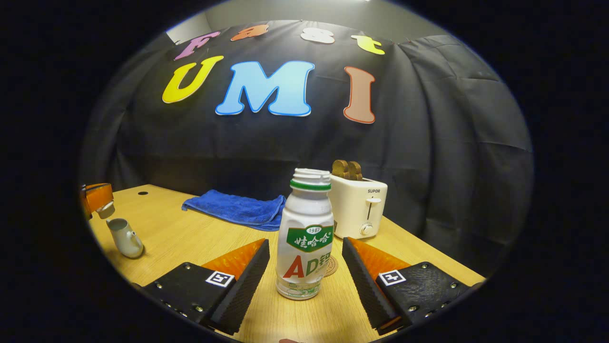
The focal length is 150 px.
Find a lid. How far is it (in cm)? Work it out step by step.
Pixel: (311, 179)
Endpoints: (292, 177), (330, 181)
Apparent span = √((330 - 292)² + (181 - 177)²) = 38 px
Actual span ≈ 3.1 cm
Depth = focal length · actual span / apparent span = 150 · 3.1 / 38 = 12.2 cm
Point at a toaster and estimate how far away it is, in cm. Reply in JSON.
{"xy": [358, 196], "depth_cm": 29.5}
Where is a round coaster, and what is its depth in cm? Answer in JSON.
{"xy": [333, 266], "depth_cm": 22.2}
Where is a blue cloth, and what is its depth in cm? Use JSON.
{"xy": [250, 212], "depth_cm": 37.6}
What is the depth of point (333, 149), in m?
0.495
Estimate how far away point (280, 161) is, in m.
0.475
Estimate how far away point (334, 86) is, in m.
0.455
